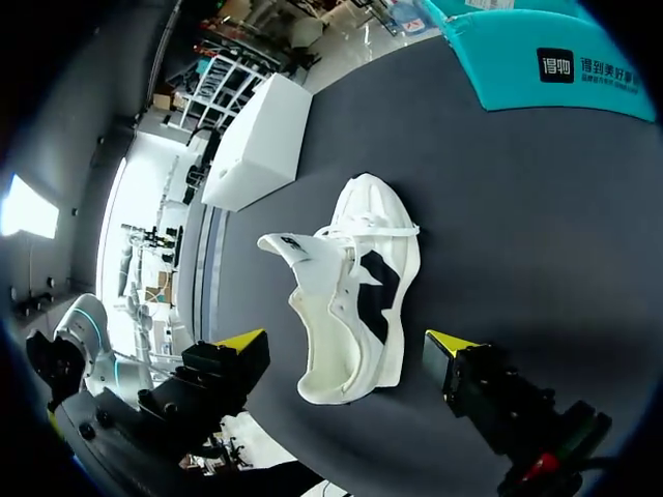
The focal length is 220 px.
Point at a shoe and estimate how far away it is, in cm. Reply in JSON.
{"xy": [355, 269], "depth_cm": 21.3}
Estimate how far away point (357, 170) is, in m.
0.350
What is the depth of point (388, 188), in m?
0.264
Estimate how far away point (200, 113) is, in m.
2.950
